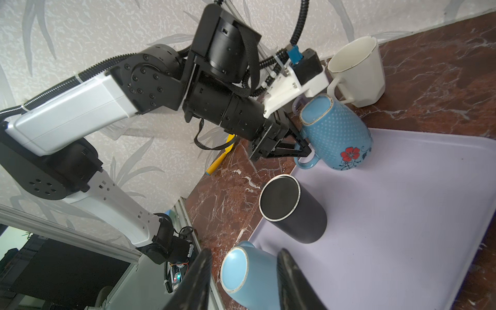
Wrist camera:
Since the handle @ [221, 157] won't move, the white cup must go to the left in the image to meet it.
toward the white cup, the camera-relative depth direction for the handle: closer
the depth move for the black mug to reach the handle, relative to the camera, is farther
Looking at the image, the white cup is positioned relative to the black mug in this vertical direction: up.
